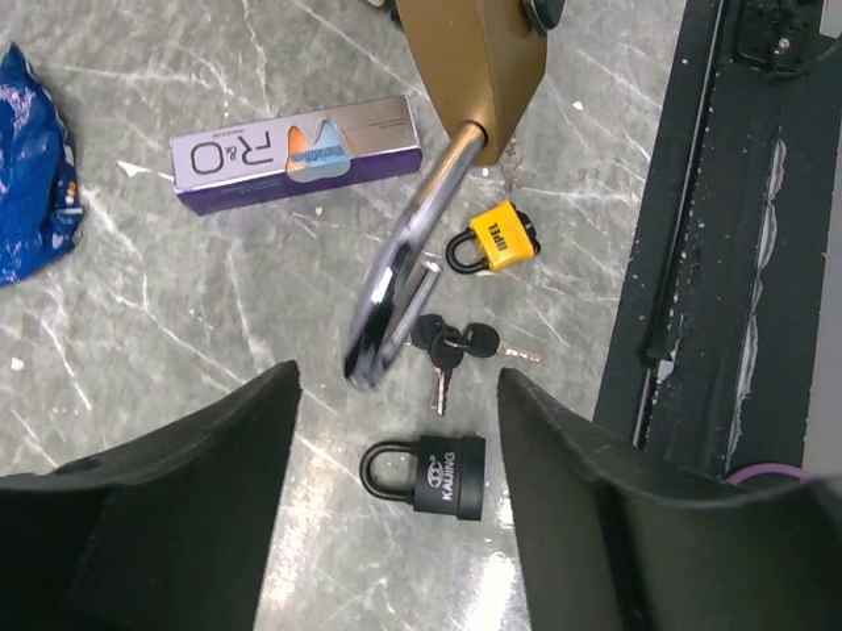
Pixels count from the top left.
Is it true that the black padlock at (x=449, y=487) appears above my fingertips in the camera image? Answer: no
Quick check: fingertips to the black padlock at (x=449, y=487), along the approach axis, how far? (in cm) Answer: about 5.4 centimetres
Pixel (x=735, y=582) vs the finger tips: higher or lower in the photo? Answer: lower
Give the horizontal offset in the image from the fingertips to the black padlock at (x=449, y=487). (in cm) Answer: right 2.6 centimetres
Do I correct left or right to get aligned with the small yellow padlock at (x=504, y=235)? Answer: right
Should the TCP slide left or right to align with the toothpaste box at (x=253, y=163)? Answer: left
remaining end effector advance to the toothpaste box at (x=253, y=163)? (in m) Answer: about 0.253 metres
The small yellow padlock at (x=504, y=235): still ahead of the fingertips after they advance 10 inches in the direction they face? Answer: no
